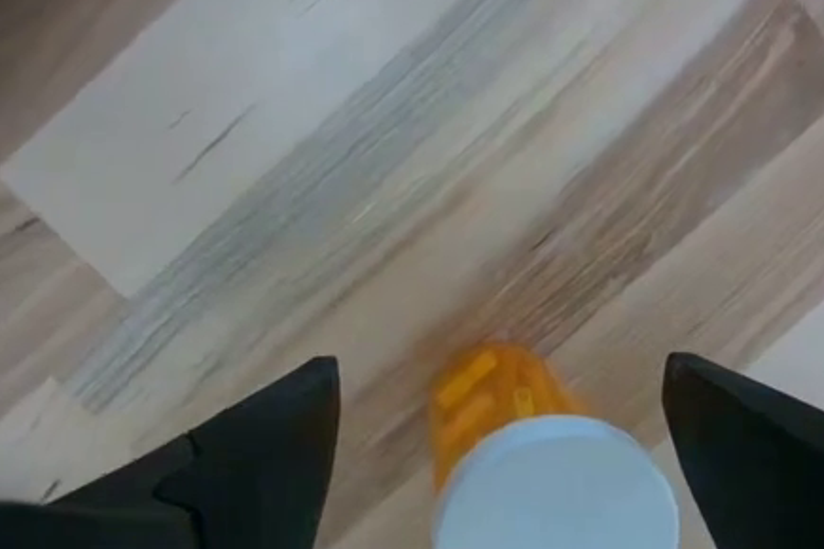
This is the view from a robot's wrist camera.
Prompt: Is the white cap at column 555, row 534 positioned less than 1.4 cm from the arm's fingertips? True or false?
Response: false

